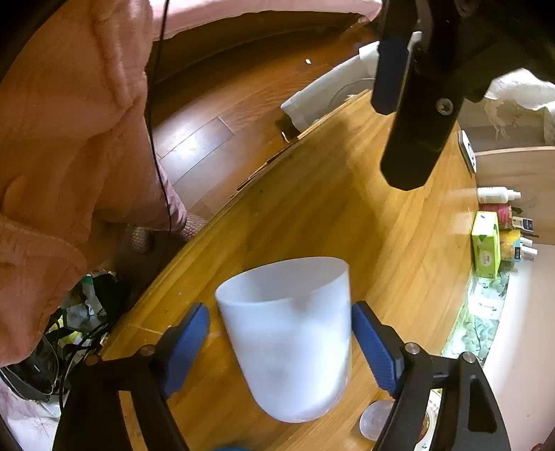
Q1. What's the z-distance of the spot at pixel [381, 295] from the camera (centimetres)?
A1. 17.6 cm from the camera.

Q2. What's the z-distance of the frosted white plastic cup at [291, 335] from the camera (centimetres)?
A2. 7.6 cm from the camera.

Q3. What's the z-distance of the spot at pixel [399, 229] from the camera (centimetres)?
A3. 18.8 cm from the camera.

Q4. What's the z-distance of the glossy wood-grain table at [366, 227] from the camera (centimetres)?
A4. 16.7 cm from the camera.

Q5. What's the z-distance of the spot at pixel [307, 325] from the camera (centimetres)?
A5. 7.7 cm from the camera.

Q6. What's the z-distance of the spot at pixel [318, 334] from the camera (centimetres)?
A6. 7.8 cm from the camera.

